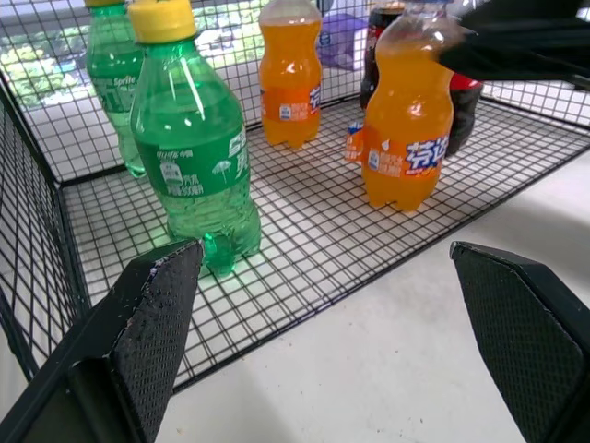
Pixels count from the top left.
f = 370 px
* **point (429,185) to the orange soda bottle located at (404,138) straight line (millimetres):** 49
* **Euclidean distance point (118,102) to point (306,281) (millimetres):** 215
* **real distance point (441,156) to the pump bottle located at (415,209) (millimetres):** not in view
